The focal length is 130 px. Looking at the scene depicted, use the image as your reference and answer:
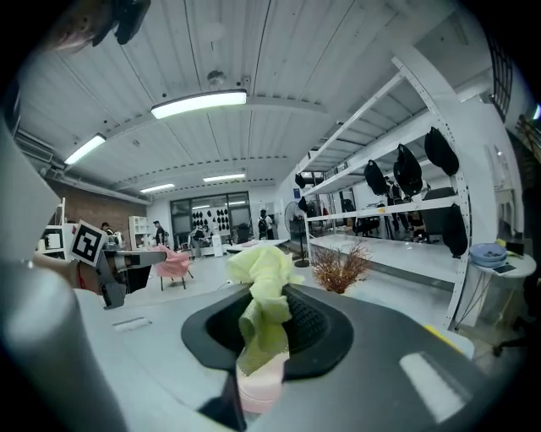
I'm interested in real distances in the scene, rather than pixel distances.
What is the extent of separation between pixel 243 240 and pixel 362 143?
10.890ft

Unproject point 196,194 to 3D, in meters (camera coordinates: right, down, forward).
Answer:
(-2.695, -0.862, 4.339)

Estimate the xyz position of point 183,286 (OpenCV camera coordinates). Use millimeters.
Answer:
(-1604, 1309, 1966)

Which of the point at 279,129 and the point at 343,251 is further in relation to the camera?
the point at 279,129

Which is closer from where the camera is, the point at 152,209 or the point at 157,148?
the point at 157,148

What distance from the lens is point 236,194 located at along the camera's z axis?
181.77 inches

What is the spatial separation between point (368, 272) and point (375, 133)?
1725 mm

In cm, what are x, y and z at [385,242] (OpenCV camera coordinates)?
(132.2, 28.6, 113.2)

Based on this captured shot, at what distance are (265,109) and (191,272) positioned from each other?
3.809 m

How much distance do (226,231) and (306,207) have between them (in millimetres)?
3397

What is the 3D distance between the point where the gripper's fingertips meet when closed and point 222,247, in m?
4.996

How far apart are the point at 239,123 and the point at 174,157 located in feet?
6.000

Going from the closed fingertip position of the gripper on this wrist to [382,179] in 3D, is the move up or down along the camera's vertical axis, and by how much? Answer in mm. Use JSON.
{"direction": "up", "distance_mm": 335}

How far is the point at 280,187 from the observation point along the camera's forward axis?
4.888 meters

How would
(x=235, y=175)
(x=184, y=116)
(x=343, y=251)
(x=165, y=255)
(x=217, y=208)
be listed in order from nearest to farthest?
(x=165, y=255)
(x=343, y=251)
(x=184, y=116)
(x=235, y=175)
(x=217, y=208)

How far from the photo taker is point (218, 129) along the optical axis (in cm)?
203.0

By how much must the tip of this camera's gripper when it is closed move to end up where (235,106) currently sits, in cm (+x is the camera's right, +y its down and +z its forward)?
(-47.1, -165.0, 134.6)

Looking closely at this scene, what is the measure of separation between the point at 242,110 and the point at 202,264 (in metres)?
4.033

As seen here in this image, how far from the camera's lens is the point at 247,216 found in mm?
4633

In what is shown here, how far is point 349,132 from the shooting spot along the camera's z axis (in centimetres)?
107.1

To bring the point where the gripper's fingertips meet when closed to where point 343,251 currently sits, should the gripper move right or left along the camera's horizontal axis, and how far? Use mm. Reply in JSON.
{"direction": "right", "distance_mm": 825}

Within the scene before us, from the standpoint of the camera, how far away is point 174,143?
2029mm

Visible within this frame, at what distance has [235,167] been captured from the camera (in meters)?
3.355

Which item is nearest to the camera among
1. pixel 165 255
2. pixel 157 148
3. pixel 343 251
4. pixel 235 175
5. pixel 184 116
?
pixel 165 255

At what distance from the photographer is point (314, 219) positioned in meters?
1.836

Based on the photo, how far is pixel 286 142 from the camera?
279.3cm

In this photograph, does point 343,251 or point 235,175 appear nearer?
point 343,251
